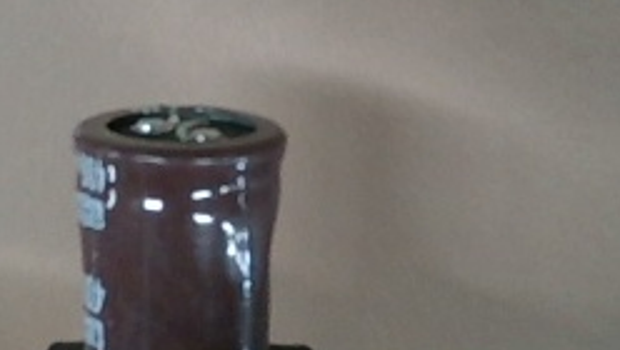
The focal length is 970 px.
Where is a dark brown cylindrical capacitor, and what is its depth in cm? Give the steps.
Position in the image: (176, 336)
Opposite edges: (83, 342), (268, 342)
Span in pixels = 268 - 83 = 185 px
True span: about 2.5 cm
Depth = focal length * true span / span in pixels = 970 * 2.5 / 185 = 13.1 cm
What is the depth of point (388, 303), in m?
0.207
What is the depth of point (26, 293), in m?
0.225
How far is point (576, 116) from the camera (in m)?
0.191
